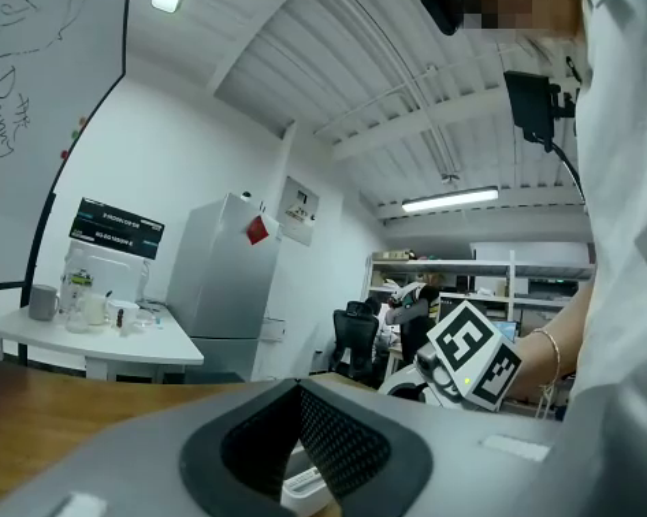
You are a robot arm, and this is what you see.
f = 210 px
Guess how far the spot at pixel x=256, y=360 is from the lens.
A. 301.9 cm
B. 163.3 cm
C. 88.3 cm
B
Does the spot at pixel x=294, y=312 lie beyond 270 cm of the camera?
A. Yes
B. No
B
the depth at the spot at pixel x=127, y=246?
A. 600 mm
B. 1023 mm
A
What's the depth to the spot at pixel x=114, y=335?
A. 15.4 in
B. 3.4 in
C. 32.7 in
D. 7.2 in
A
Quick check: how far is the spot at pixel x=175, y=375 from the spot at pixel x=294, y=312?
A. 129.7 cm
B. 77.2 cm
A
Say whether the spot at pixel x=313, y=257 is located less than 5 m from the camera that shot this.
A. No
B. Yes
B
